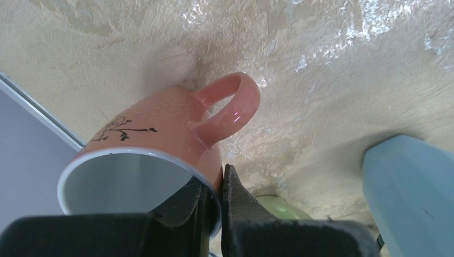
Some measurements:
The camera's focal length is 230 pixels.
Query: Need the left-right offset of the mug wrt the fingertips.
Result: Left by 2.4 centimetres.
